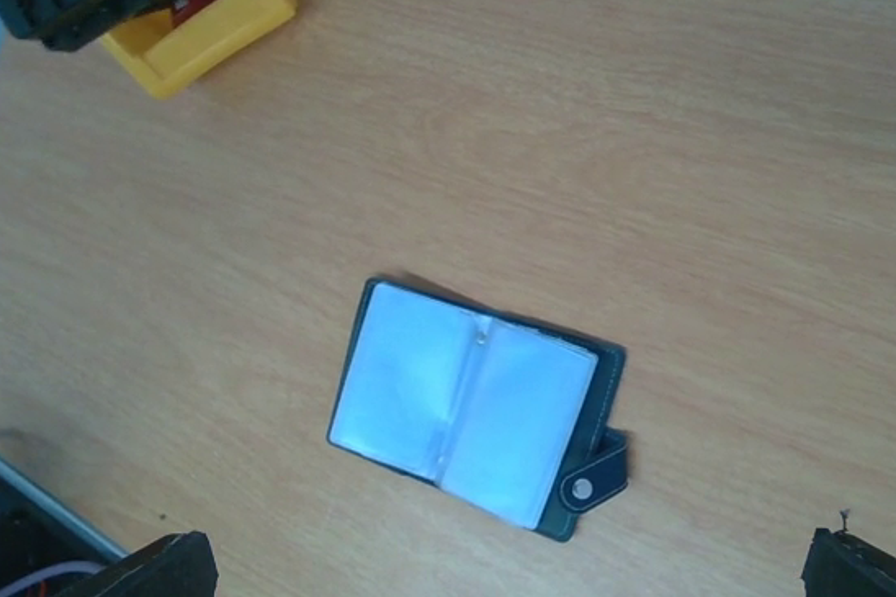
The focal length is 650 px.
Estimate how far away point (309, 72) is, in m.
0.415
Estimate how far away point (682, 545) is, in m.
0.310
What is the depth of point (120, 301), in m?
0.466
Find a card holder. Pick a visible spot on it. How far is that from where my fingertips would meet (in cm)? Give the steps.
Where the fingertips would meet: pixel (508, 568), depth ≈ 9.5 cm
Card holder: pixel (484, 403), depth ≈ 34.1 cm
Ahead = object depth - fingertip depth = 34.1 - 9.5 = 24.6 cm
Right of the fingertips ≈ -1.1 cm
Down from the fingertips ≈ -0.1 cm
Distance = √(ahead² + right² + down²) = √(24.6² + (-1.1)² + (-0.1)²) = 24.6 cm
